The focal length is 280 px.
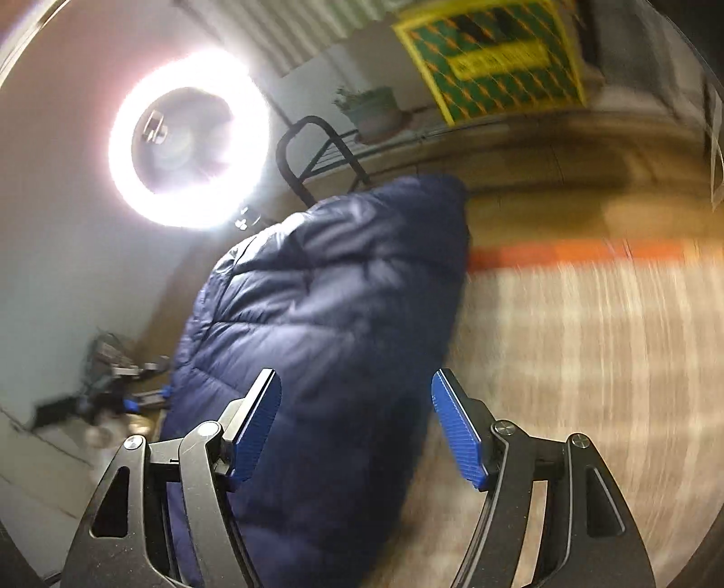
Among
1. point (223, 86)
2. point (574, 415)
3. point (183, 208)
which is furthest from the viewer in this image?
point (183, 208)

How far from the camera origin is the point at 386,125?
65.1 cm

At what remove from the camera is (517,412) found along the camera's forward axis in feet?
0.419

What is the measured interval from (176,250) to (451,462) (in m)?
2.592

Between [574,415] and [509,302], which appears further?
[509,302]

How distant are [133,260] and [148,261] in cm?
14.7

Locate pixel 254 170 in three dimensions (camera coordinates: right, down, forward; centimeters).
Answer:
(-15.4, -19.2, 36.3)

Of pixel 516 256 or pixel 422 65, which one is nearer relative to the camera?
pixel 516 256

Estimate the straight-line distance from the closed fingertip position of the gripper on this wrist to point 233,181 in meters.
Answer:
0.374

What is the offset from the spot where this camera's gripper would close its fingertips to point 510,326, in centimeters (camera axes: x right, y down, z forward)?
(9.8, -1.8, 3.1)

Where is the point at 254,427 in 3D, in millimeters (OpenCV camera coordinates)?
(-33, 42, 79)

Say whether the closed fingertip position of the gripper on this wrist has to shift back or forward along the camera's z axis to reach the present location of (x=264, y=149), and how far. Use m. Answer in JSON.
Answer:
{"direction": "forward", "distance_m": 0.219}

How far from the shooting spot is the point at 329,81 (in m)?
0.600

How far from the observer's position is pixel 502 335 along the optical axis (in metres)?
0.160

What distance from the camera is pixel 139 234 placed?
1.728 meters

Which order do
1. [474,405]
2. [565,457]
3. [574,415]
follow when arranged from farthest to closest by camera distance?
1. [574,415]
2. [474,405]
3. [565,457]

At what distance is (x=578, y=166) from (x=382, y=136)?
1.922ft

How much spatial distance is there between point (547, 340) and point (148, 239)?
8.403ft

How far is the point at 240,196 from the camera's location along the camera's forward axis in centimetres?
38.3

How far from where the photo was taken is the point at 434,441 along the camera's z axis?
0.146m

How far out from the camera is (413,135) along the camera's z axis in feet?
2.120

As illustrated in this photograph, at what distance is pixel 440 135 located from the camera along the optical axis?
570 mm

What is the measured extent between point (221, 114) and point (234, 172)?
3.80 inches

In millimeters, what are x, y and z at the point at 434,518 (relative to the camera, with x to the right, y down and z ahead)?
(44, 124, 115)

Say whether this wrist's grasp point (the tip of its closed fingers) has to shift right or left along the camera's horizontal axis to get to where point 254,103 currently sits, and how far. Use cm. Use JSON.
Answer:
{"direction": "left", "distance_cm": 14.4}

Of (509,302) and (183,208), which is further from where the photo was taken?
(183,208)
